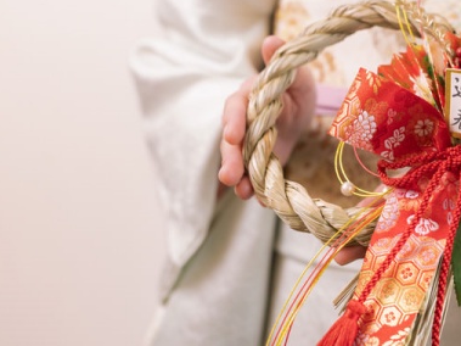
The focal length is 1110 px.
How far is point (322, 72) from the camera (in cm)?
121.9
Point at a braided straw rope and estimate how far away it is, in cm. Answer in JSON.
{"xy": [273, 105], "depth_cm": 97.9}
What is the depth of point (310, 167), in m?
1.189
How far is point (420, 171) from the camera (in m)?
0.860
